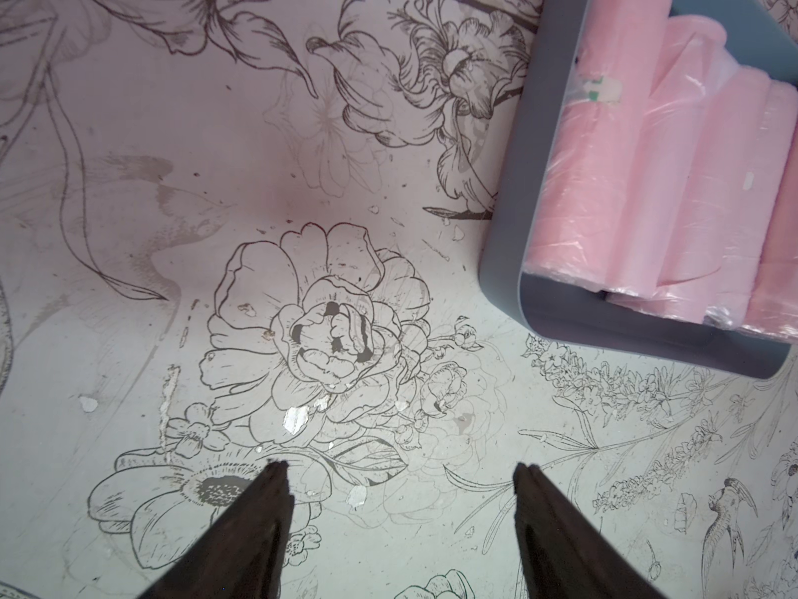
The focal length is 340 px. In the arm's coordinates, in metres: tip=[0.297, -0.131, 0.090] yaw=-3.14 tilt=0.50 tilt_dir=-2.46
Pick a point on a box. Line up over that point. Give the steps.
Box: pixel (507, 208)
Where the gripper would land: (342, 375)
Error right in the picture: about 0.079 m
Error up in the picture: about 0.077 m
Picture right, in the arm's axes = (cos(yaw), sin(yaw)) = (cos(-3.14), sin(-3.14)) = (-1.000, -0.002)
Picture up, in the arm's axes = (-sin(yaw), cos(yaw)) = (0.002, -1.000)
Move = error right * picture right + error up * picture up = 0.079 * (-1.000, -0.002) + 0.077 * (0.002, -1.000) = (-0.079, -0.077) m
New position = tip + move = (0.297, -0.131) + (-0.079, -0.077) = (0.218, -0.208) m
Length of the move = sqrt((-0.079)^2 + (-0.077)^2) = 0.110 m
Lined up before moving (within 0.02 m)? 0.110 >= 0.02, so no
